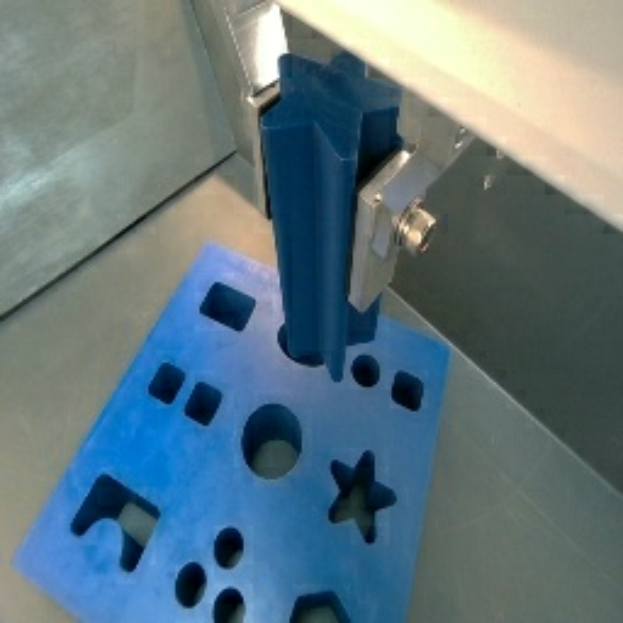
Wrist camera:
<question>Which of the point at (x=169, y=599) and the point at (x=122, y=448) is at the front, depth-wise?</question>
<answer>point at (x=169, y=599)</answer>
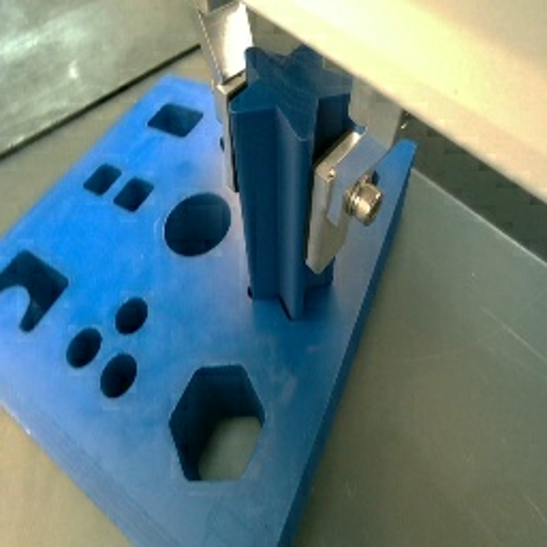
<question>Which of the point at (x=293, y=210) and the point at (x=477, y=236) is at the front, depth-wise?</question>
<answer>point at (x=293, y=210)</answer>
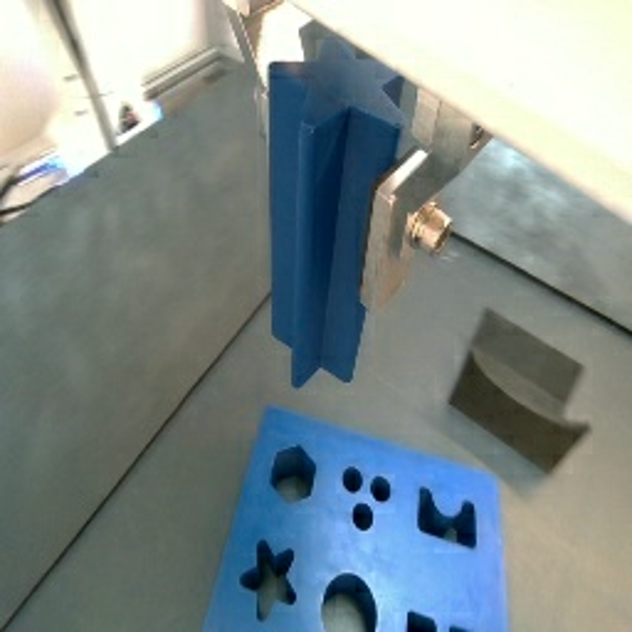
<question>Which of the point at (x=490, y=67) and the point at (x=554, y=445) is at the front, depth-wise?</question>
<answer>point at (x=490, y=67)</answer>
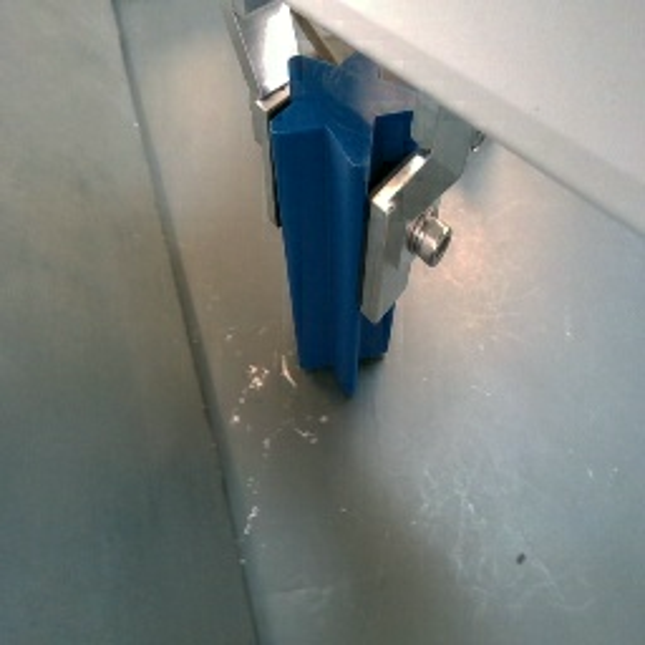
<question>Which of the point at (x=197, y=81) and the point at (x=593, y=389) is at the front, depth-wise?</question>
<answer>point at (x=593, y=389)</answer>
